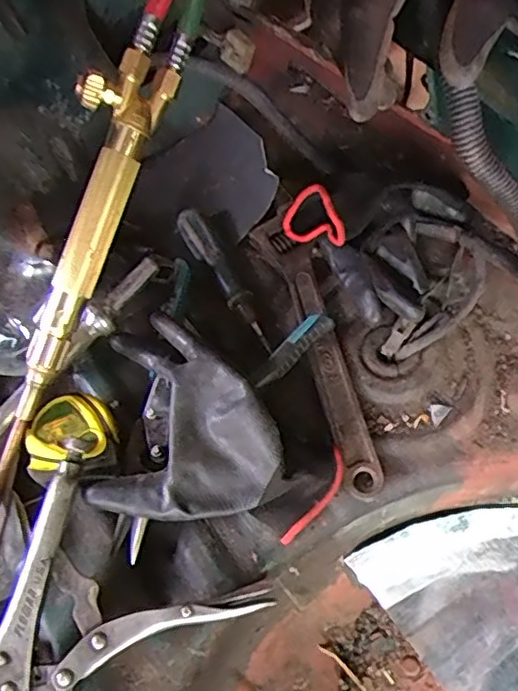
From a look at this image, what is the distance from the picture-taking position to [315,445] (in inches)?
18.44

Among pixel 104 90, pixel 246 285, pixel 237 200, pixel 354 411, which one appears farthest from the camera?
pixel 237 200

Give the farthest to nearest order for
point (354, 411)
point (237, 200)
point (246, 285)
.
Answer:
point (237, 200) → point (246, 285) → point (354, 411)

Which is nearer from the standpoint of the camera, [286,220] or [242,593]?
[242,593]

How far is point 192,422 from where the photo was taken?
42.7 cm

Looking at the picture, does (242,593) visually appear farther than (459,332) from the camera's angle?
No

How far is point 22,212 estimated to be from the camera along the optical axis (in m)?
0.54

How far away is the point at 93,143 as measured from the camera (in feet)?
1.86

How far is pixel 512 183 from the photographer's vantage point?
0.32 metres

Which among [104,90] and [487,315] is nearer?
[104,90]

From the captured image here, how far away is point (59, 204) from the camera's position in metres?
0.56

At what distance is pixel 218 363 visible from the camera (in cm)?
43.1

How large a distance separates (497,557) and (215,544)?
0.853 ft

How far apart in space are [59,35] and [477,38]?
0.36 metres

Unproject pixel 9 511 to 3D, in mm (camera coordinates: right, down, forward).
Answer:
(-184, 123, 445)

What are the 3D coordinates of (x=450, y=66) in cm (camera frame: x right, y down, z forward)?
(8.8, -12.8, 28.1)

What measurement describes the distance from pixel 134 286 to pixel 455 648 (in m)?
0.40

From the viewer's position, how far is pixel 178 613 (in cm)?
40.8

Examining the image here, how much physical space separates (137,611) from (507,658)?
30.8 centimetres

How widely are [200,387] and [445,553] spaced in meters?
0.27

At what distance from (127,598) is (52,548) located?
0.209ft

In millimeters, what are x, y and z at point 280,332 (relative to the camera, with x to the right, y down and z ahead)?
(18, -11, 513)

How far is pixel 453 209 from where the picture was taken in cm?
51.0
